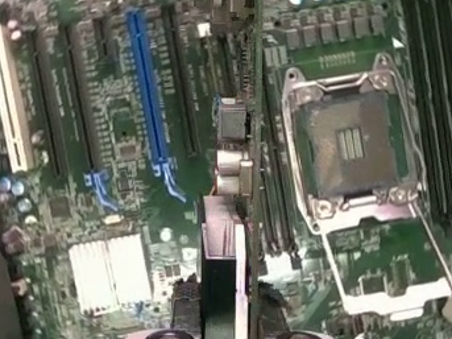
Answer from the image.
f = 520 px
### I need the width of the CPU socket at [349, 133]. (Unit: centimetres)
About 7.7 centimetres, judging by the image.

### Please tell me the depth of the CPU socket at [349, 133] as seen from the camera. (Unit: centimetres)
Approximately 31.7 centimetres.

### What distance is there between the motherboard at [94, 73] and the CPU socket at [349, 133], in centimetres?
I'd say 16.0 centimetres.

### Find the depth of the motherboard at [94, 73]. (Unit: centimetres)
The motherboard at [94, 73] sits about 31.3 centimetres away.

